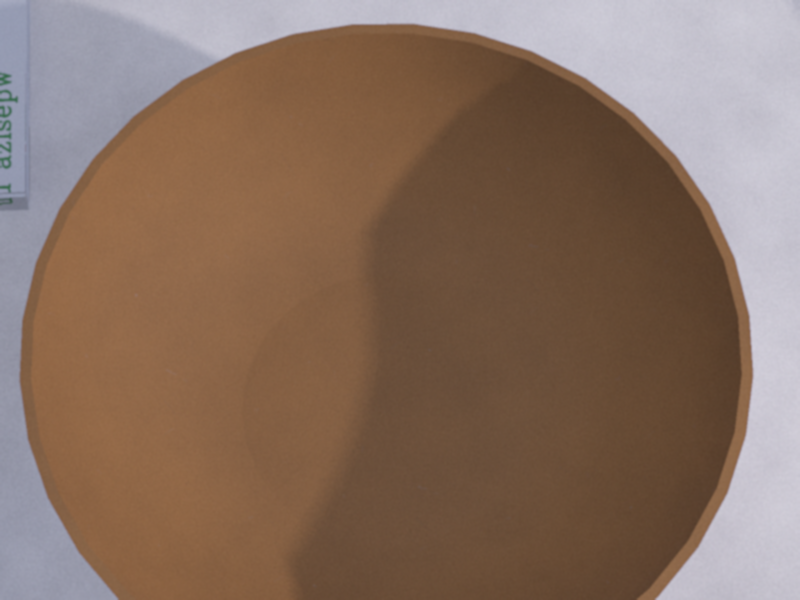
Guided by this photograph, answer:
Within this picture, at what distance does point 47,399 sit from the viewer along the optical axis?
0.682m

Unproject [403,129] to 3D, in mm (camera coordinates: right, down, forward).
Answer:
(1, -47, 733)

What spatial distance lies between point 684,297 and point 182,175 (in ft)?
0.456

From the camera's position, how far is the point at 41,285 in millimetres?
687

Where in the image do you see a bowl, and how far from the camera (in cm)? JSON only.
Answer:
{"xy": [386, 334], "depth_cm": 73.1}

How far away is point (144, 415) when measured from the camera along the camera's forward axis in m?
0.710

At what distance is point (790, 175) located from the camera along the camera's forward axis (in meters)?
0.755

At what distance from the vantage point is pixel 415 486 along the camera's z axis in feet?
2.343

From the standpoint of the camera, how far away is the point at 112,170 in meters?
0.704

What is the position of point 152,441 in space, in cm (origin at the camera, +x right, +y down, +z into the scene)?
(-6.6, 3.8, 70.9)

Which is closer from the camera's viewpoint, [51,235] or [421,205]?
[51,235]

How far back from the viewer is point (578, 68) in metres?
0.767

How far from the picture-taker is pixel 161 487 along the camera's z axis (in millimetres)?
703

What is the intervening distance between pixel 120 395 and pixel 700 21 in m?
0.204

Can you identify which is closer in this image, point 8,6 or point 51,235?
point 51,235

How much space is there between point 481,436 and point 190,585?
0.300 ft

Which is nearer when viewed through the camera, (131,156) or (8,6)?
(131,156)

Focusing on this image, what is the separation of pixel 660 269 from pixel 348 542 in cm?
11.1
